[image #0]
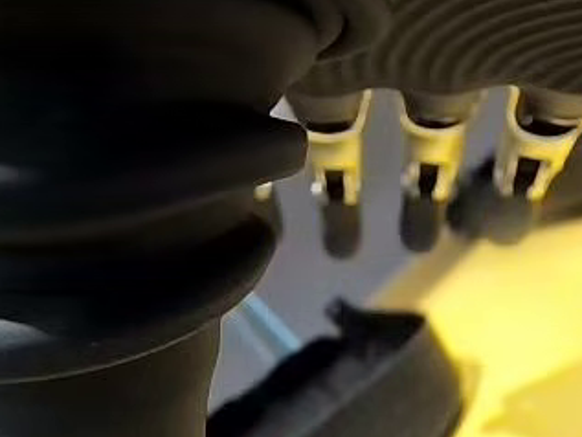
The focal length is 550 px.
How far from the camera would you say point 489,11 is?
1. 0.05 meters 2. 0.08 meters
2.
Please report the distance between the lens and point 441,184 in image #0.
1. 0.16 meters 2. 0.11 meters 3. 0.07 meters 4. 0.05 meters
1.
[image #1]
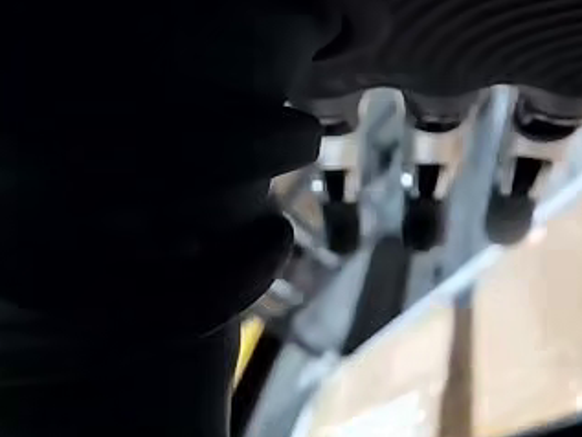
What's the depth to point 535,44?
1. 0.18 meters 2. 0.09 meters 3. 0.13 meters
2.
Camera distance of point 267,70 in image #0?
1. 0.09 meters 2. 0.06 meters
2.
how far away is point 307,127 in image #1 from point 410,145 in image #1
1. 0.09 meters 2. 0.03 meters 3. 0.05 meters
1.
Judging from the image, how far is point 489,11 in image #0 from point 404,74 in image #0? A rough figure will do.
0.02 meters
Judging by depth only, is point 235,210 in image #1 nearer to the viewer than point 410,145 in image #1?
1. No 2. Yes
2.
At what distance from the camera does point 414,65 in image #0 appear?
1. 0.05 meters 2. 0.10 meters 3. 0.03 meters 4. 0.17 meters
2.
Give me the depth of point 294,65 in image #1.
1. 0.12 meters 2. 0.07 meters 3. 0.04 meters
2.
